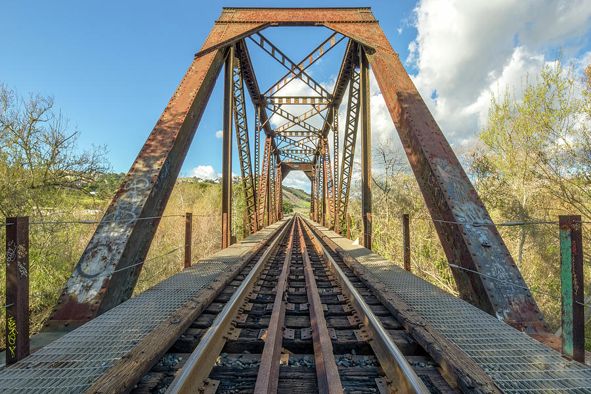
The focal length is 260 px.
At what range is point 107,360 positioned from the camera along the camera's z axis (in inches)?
69.0

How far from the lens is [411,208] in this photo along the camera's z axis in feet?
50.2

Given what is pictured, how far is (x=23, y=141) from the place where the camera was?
7270 millimetres

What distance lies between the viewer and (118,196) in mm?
3281

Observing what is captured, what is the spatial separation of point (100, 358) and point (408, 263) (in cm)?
443

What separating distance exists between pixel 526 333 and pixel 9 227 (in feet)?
13.9

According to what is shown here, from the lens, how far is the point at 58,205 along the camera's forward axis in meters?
7.80

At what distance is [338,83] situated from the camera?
11.1 m

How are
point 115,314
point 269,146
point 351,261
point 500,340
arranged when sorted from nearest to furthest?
point 500,340 < point 115,314 < point 351,261 < point 269,146

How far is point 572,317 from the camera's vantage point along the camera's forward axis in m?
1.87

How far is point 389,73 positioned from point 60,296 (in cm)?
588

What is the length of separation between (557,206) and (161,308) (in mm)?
11430

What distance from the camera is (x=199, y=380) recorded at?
1.59m

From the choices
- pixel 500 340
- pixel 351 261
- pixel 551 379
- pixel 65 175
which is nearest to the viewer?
pixel 551 379

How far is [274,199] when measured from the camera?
25.3 m

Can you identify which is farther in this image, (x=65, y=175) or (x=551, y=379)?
(x=65, y=175)

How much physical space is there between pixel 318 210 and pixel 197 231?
37.1 ft

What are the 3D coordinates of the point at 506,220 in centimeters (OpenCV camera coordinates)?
(811, 92, 994)

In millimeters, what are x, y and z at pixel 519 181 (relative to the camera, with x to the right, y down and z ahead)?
(8514, -586, 9820)

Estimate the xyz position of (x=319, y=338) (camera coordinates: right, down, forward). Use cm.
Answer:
(19, 114, 208)

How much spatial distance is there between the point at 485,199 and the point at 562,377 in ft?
35.4

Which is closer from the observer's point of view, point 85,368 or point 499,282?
point 85,368
